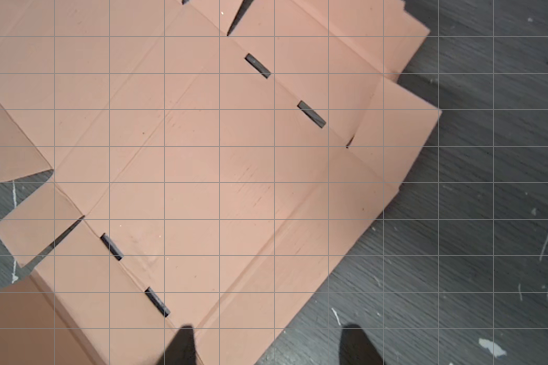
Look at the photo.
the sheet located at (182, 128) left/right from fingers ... 5 centimetres to the left.
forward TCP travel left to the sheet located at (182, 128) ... 15 centimetres.
